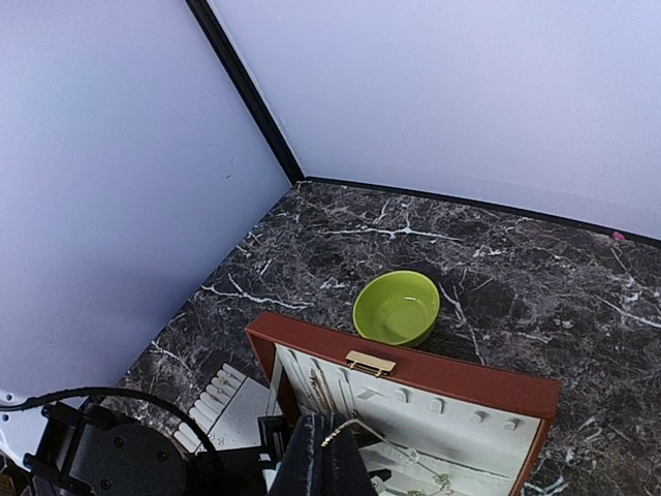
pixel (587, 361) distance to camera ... 0.320 metres
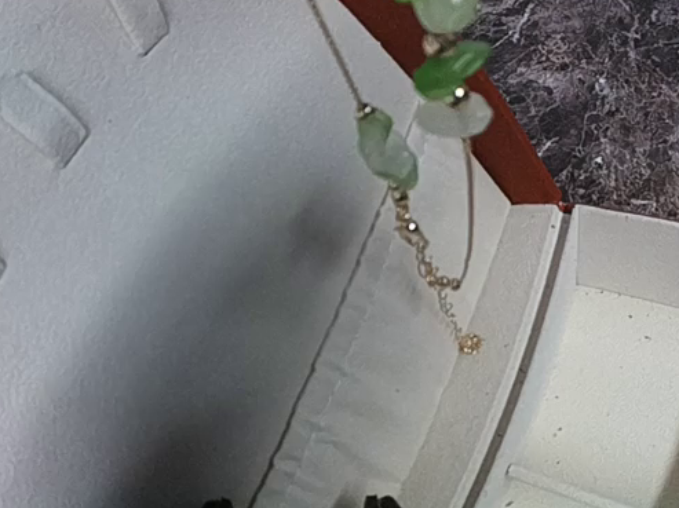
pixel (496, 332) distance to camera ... 0.132 metres
